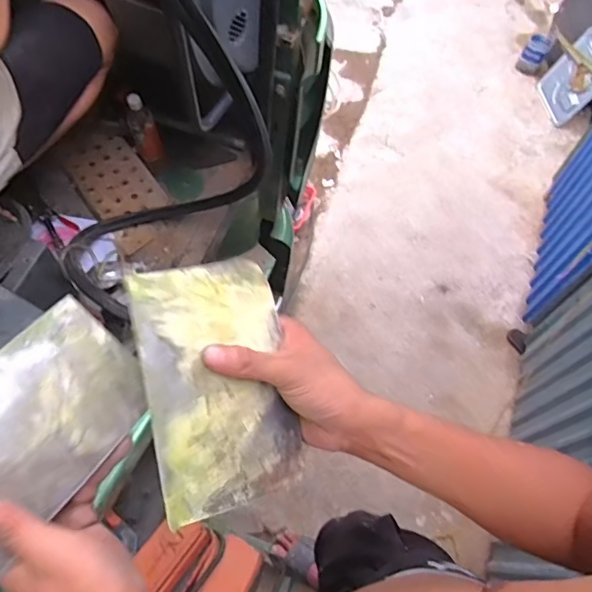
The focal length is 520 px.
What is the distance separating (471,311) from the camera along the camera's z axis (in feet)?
8.474

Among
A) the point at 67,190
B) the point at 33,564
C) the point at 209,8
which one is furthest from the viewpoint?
the point at 67,190

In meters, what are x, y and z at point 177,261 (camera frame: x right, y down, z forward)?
(-0.292, -0.085, 1.279)

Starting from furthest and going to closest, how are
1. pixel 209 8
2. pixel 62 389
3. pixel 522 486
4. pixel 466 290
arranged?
pixel 466 290 → pixel 209 8 → pixel 522 486 → pixel 62 389

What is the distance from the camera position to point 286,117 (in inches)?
51.35

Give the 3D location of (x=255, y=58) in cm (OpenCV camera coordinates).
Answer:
(-8.4, -49.3, 107.7)

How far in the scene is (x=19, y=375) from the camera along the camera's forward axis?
1.115ft

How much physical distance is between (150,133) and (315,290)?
1599 millimetres

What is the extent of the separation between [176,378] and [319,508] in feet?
6.673

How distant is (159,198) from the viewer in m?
1.322

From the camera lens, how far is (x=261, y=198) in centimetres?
157.3

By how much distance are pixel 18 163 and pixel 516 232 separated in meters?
2.475

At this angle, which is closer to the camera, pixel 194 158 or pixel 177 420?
pixel 177 420

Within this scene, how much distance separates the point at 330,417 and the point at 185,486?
109 millimetres

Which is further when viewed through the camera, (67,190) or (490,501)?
(67,190)

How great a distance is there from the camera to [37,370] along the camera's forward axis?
1.138 feet

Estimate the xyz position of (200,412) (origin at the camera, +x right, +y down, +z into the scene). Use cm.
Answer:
(-6.6, 8.0, 35.7)

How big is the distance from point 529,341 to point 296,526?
4.375 ft

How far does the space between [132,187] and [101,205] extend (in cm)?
9.2

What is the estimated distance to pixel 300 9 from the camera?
1.050 metres

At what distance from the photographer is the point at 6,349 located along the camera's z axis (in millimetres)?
341

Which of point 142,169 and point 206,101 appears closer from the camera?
point 206,101

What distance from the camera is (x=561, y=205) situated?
250.5cm
